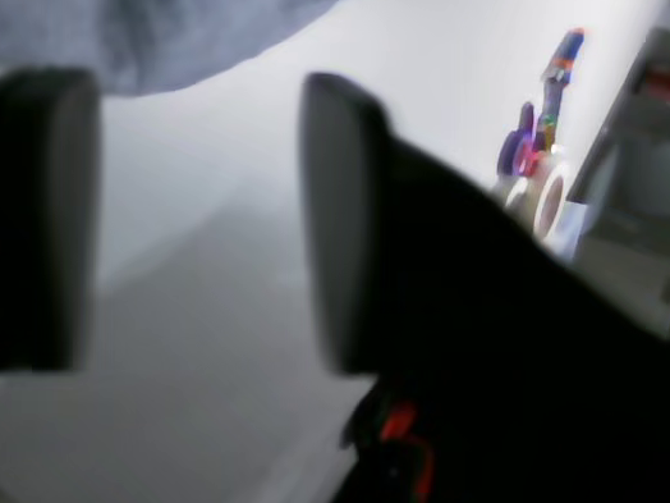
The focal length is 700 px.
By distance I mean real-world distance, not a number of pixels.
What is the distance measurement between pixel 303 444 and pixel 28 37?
1.541 feet

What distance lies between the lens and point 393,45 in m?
0.473

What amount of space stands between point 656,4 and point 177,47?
4.581 feet

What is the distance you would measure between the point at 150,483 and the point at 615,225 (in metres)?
3.578

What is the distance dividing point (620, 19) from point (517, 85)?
49.5 cm

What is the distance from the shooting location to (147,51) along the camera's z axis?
0.845 feet

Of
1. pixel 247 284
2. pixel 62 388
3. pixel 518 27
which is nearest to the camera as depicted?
pixel 62 388

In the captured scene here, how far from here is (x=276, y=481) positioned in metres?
0.586

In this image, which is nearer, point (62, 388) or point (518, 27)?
point (62, 388)

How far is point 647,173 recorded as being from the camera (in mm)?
3462

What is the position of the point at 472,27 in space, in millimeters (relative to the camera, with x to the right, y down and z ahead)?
(110, -185, 594)

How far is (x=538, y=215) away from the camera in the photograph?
0.867 meters

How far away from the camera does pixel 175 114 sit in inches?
11.46

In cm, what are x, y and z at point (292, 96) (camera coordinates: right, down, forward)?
(-2.4, -8.4, 37.8)

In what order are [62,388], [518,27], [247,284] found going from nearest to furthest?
[62,388] → [247,284] → [518,27]

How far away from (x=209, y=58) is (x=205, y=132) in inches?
1.44

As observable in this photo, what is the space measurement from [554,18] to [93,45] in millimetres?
690

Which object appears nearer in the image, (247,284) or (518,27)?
(247,284)

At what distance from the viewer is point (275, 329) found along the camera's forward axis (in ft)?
1.558

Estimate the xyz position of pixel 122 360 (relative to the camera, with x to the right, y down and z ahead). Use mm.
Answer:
(-102, 52, 327)

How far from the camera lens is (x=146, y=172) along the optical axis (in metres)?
0.288

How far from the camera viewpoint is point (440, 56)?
21.93 inches
